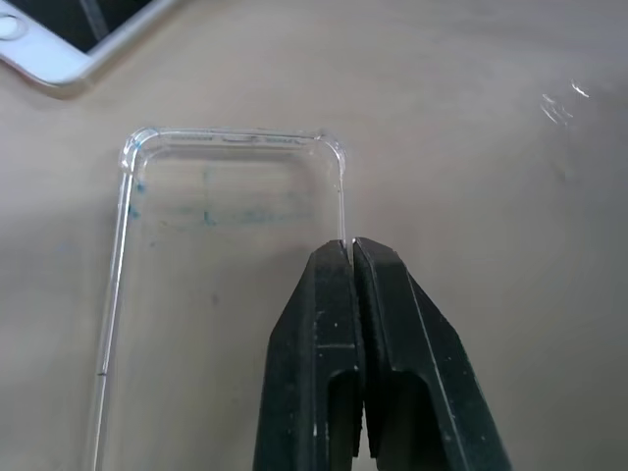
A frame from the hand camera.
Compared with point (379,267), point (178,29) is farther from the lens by 55mm.
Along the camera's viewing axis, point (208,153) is 115mm out.
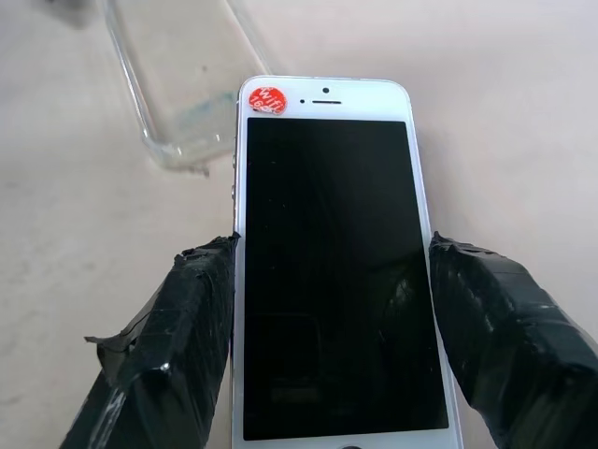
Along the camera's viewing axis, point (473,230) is 124mm out.
